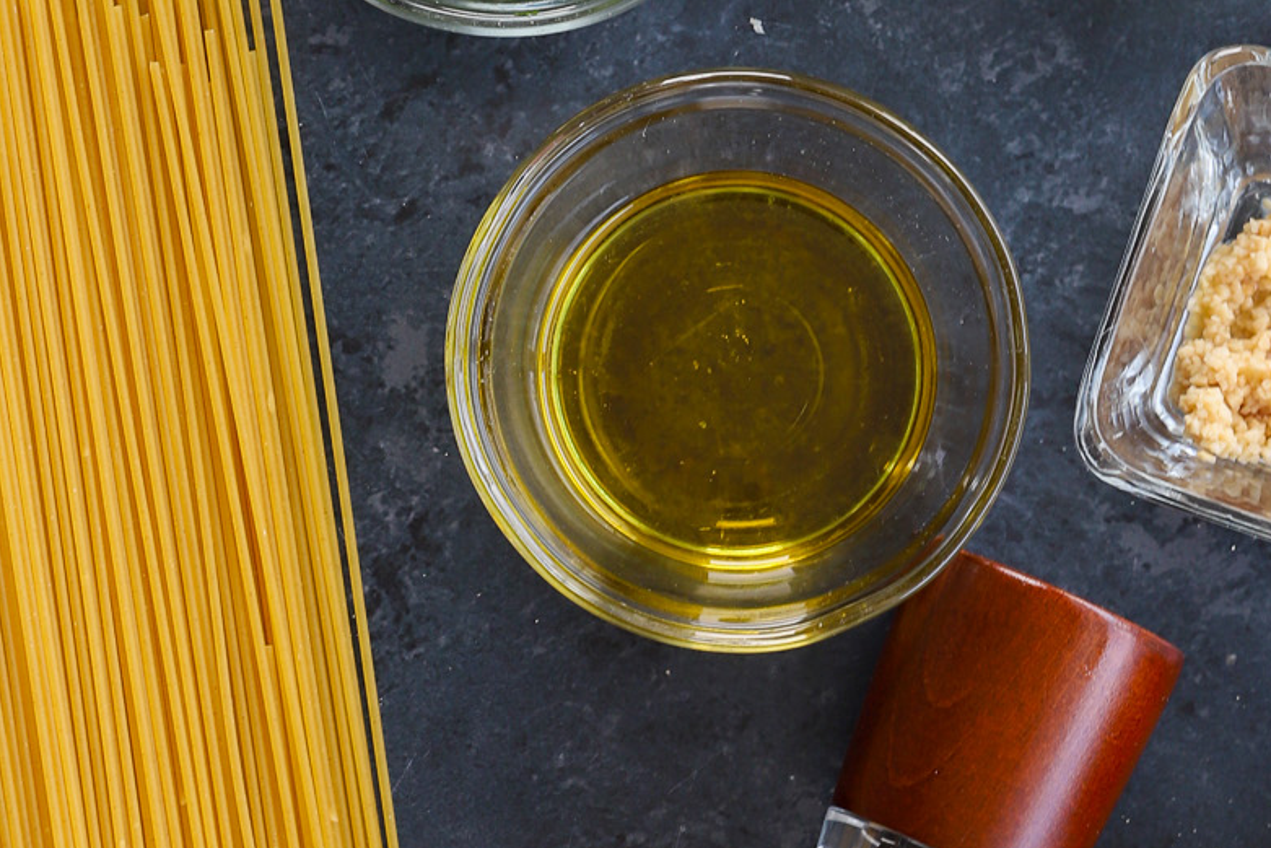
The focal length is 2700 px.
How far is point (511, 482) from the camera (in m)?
0.42
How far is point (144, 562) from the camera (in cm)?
41.6
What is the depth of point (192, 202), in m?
0.42
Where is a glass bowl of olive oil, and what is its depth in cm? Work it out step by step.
Position in the image: (738, 357)
Endpoints: (471, 257), (1004, 464)
Span in pixels = √((1004 - 471)² + (464 - 257)²) = 572 px
Actual span ≈ 9.1 cm
Distance from the camera = focal length · actual span / span in pixels = 2700 · 9.1 / 572 = 43.0 cm
